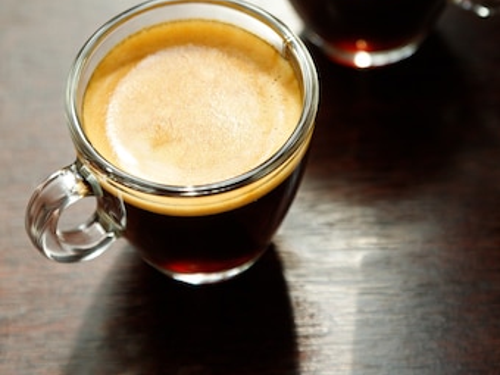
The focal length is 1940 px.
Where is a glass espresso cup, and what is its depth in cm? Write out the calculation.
Pixel: (183, 137)
Opposite edges: (77, 261), (271, 16)
Span in pixels = sqrt((271 - 77)^2 + (261 - 16)^2) = 313 px
Real span ≈ 8.0 cm
Distance = focal length * real span / span in pixels = 1940 * 8.0 / 313 = 49.6 cm
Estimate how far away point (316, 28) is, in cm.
57.2
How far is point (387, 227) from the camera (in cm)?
53.3
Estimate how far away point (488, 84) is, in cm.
57.1
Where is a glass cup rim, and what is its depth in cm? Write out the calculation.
Pixel: (206, 188)
Opposite edges: (68, 121), (315, 74)
Span in pixels = sqrt((315 - 68)^2 + (121 - 74)^2) = 251 px
Real span ≈ 6.4 cm
Distance = focal length * real span / span in pixels = 1940 * 6.4 / 251 = 49.5 cm
